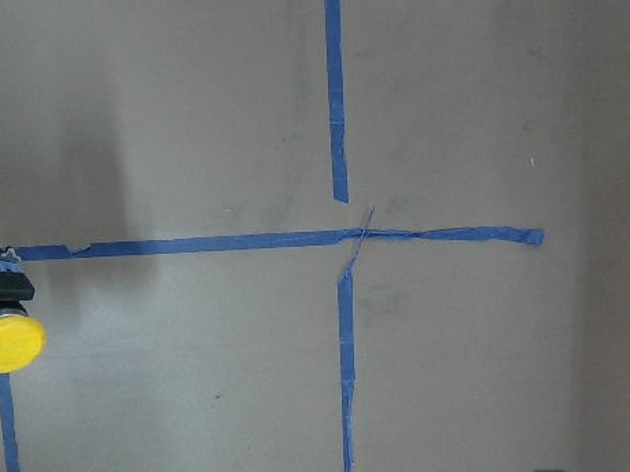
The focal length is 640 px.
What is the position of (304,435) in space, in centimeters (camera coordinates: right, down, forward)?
(-0.8, 14.1, 44.4)

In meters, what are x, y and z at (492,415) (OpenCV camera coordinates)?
(0.123, 0.125, 0.446)

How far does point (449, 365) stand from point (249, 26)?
264 millimetres

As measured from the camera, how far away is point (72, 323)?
0.432 meters

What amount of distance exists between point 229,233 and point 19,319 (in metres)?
0.148

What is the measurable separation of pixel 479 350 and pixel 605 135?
0.165 metres

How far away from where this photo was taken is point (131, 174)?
424mm

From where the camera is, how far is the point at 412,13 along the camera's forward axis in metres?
0.419

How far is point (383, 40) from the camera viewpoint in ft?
1.378

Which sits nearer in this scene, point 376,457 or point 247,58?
point 247,58

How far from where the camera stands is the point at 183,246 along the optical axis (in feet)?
1.407

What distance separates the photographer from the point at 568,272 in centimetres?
43.9

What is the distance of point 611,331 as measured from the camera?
0.443m

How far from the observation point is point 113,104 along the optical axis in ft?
1.374

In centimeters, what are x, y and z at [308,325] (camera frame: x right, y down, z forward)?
(-0.5, 6.2, 43.7)

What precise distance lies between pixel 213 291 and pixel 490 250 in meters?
0.190

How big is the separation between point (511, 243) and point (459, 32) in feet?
0.468

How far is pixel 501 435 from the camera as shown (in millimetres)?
448

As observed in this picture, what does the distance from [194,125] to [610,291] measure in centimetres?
30.2
